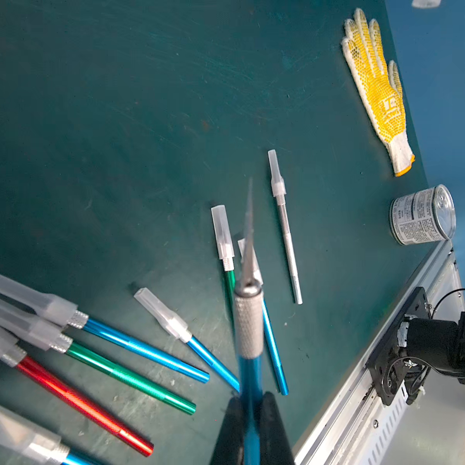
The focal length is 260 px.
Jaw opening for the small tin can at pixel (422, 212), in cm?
around 9.0cm
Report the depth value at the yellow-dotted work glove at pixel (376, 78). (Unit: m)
around 0.378m
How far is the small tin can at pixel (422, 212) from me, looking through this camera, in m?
around 0.362m
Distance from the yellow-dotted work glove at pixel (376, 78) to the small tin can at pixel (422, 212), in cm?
around 19.3cm
